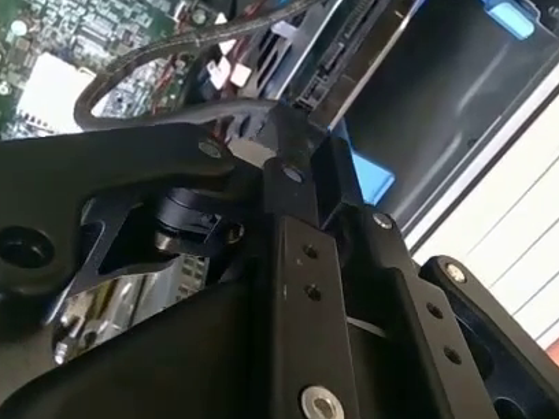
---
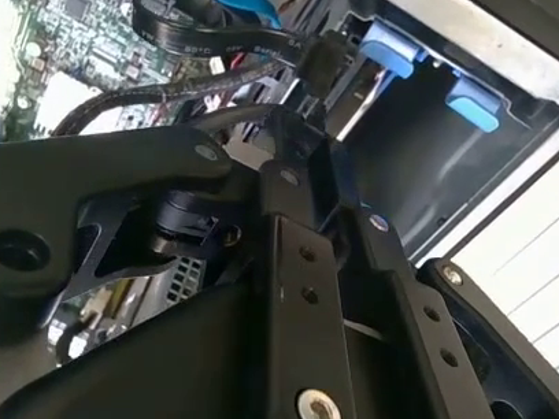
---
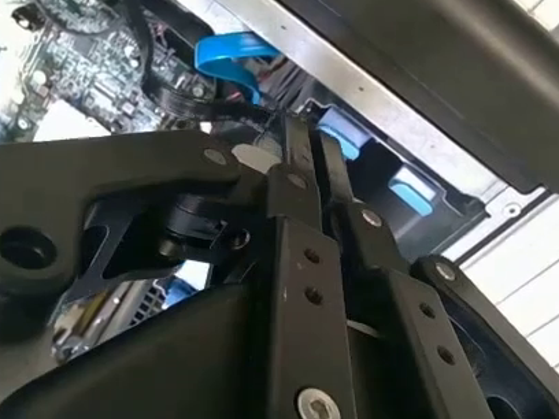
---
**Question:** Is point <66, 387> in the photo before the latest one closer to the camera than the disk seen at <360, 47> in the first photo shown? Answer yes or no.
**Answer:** yes

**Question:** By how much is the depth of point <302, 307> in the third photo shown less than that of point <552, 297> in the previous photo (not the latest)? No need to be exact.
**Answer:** 326 millimeters

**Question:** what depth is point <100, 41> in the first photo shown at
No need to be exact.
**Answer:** 308 millimeters

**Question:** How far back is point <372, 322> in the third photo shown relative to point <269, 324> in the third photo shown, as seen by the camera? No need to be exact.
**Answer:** 23 millimeters

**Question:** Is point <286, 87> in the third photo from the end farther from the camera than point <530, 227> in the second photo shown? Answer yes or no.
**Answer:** no

